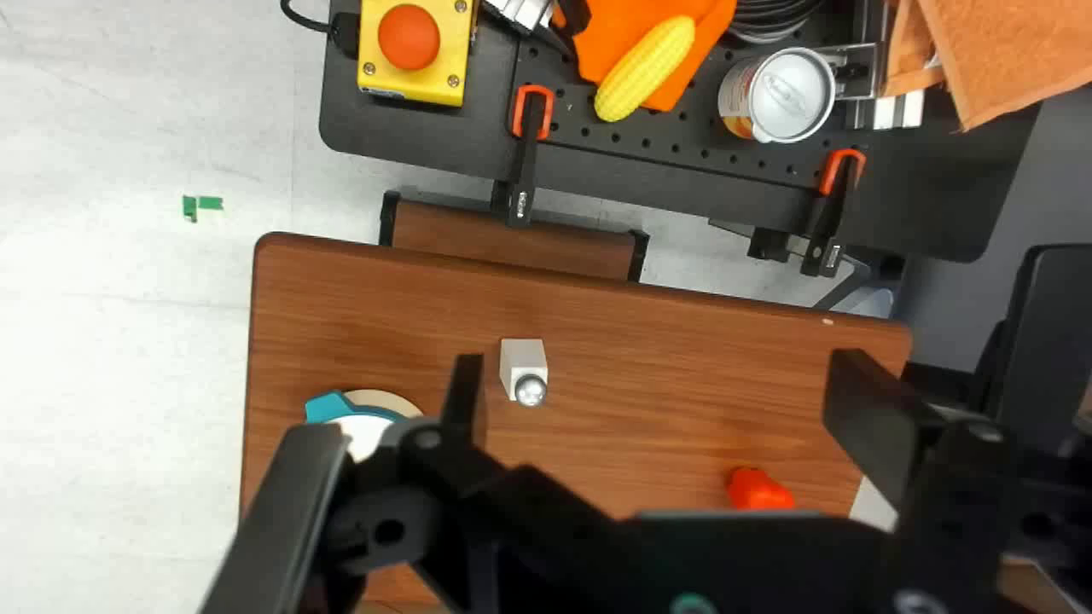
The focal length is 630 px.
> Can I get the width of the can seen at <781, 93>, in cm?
8.3 centimetres
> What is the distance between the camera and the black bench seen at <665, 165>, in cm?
51.8 centimetres
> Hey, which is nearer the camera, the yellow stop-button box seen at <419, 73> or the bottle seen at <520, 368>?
the yellow stop-button box
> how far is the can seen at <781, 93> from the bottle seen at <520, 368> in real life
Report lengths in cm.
28.0 centimetres
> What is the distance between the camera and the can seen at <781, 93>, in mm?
445 millimetres
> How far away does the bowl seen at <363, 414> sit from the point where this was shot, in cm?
49.3 centimetres
